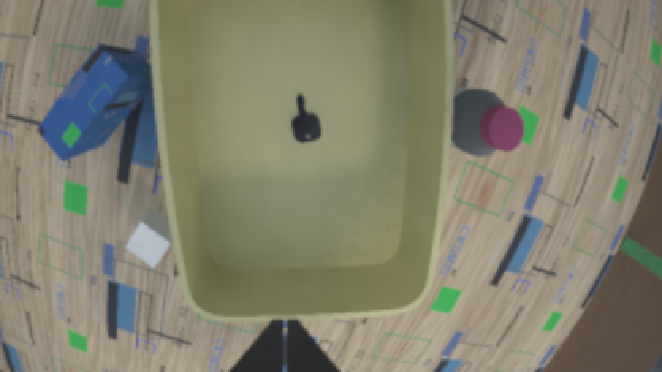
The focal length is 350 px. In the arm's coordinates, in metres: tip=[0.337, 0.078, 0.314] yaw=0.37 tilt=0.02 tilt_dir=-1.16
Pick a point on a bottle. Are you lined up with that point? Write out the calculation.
Bottle: at (483, 122)
Going straight down, the gripper lands at: (286, 159)
Error right in the picture ≈ 0.129 m
Error up in the picture ≈ 0.051 m
Picture right, in the arm's axes = (cos(yaw), sin(yaw)) = (cos(0.37), sin(0.37)) = (0.932, 0.362)
Picture up, in the arm's axes = (-sin(yaw), cos(yaw)) = (-0.362, 0.932)
Move = error right · picture right + error up · picture up = 0.129 · (0.932, 0.362) + 0.051 · (-0.362, 0.932) = (0.102, 0.094) m
Target = tip + move = (0.337, 0.078) + (0.102, 0.094) = (0.439, 0.172) m
Distance to move = √(0.102² + 0.094²) = 0.139 m
Lined up (within 0.02 m)? 0.139 ≥ 0.02, so no
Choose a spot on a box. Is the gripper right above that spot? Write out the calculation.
Box: at (95, 100)
Going straight down, the gripper lands at: (286, 159)
Error right in the picture ≈ -0.143 m
Error up in the picture ≈ 0.063 m
Picture right, in the arm's axes = (cos(yaw), sin(yaw)) = (cos(0.37), sin(0.37)) = (0.932, 0.362)
Picture up, in the arm's axes = (-sin(yaw), cos(yaw)) = (-0.362, 0.932)
Move = error right · picture right + error up · picture up = -0.143 · (0.932, 0.362) + 0.063 · (-0.362, 0.932) = (-0.156, 0.007) m
Target = tip + move = (0.337, 0.078) + (-0.156, 0.007) = (0.181, 0.085) m
Distance to move = √((-0.156)² + 0.007²) = 0.156 m
Lined up (within 0.02 m)? 0.156 ≥ 0.02, so no
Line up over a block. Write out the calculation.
Block: at (151, 238)
Going straight down, the gripper lands at: (286, 159)
Error right in the picture ≈ -0.124 m
Error up in the picture ≈ -0.066 m
Picture right, in the arm's axes = (cos(yaw), sin(yaw)) = (cos(0.37), sin(0.37)) = (0.932, 0.362)
Picture up, in the arm's axes = (-sin(yaw), cos(yaw)) = (-0.362, 0.932)
Move = error right · picture right + error up · picture up = -0.124 · (0.932, 0.362) + (-0.066) · (-0.362, 0.932) = (-0.092, -0.106) m
Target = tip + move = (0.337, 0.078) + (-0.092, -0.106) = (0.245, -0.028) m
Distance to move = √((-0.092)² + (-0.106)²) = 0.140 m
Lined up to begin with (within 0.02 m)? 0.140 ≥ 0.02, so no
